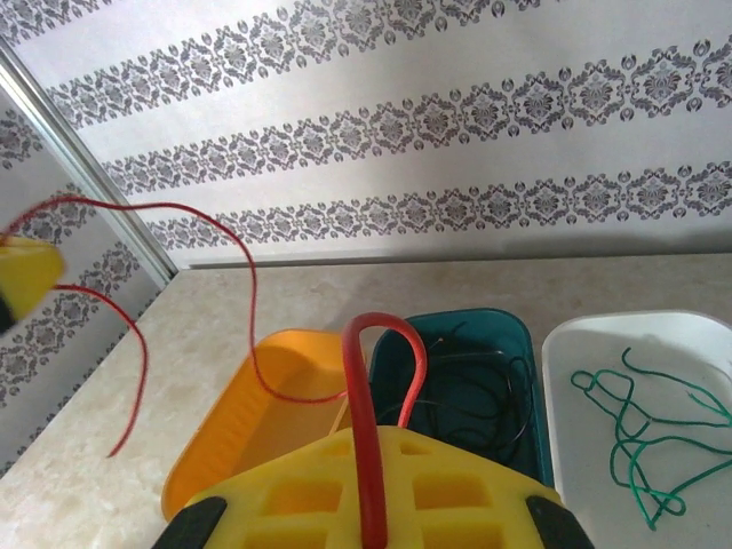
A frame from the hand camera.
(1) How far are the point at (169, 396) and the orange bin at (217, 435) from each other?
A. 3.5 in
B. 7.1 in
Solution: B
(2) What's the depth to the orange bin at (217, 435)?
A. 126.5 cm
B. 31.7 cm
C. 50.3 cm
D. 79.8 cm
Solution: C
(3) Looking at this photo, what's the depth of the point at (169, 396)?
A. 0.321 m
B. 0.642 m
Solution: B
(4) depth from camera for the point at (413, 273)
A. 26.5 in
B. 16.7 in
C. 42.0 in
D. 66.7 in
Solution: A
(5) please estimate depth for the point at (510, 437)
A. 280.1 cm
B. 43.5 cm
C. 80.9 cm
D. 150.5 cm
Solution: B
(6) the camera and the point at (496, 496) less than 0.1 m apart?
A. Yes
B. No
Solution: A
